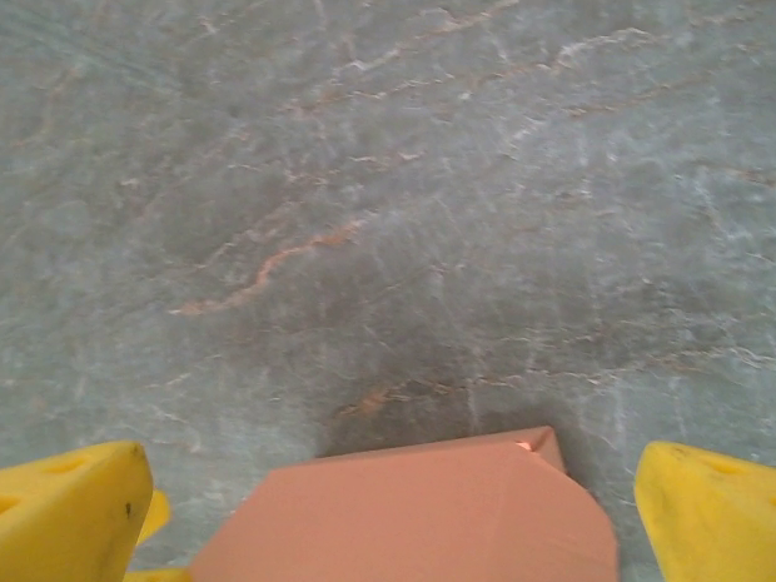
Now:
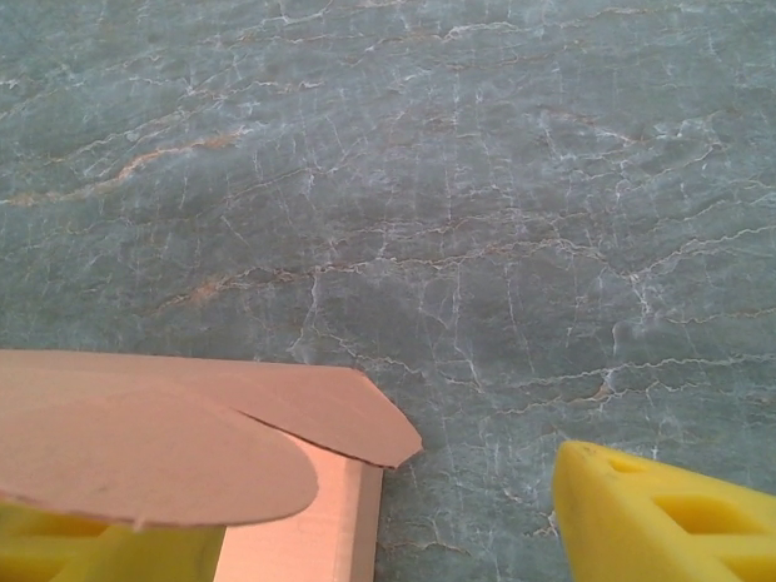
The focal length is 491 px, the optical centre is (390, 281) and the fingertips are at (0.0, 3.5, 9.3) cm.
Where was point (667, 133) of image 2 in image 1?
out of view
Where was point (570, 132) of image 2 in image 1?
[740, 197]
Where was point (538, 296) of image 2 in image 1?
[714, 417]
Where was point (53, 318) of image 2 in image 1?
[255, 423]
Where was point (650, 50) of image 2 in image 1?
out of view
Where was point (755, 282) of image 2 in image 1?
out of view
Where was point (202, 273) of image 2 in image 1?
[363, 384]
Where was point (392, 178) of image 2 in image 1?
[526, 274]
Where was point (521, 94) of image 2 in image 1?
[668, 145]
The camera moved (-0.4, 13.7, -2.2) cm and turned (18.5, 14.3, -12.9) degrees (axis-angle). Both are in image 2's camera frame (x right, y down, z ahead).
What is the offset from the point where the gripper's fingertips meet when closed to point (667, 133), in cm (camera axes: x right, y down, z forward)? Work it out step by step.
Same point in image 1: out of view, so can't triangulate
Depth ≈ 23.4 cm
Right of the camera ≈ 13.4 cm
Down from the camera ≈ -7.1 cm
From the fingertips = (right, down, depth) - fingertips = (13.4, -7.1, 23.4) - (0.0, 3.5, 9.3) = (13.4, -10.6, 14.1) cm
Between the fingers? no
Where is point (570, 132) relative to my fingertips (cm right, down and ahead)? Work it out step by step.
Same point in image 1: (740, 197)
Lens distortion: small
Corrected for the turn = (740, 197) rotated by (-18.5, -14.3, 12.9) degrees = (577, 416)
Disparity in y = 416 - 132 = 284 px
Pixels from centre = 416 - 281 = 135 px
Depth = (focal length × move down - pixels from centre × move ahead) / disparity = (491 × 13.7 - 135 × (-2.2)) / 284 = (6726.7 - (-297)) / 284 = 7023.7 / 284 = 24.7 cm
Right of the camera = (x - centre x) × depth / focal length = (570 - 390) × 24.7 / 491 = 9.1 cm
Down from the camera = (y - centre y) × depth / focal length = (132 - 281) × 24.7 / 491 = -7.5 cm
From the fingertips = (right, down, depth) - fingertips = (9.1, -7.5, 24.7) - (0.0, 3.5, 9.3) = (9.1, -11.0, 15.4) cm
Between the fingers? no
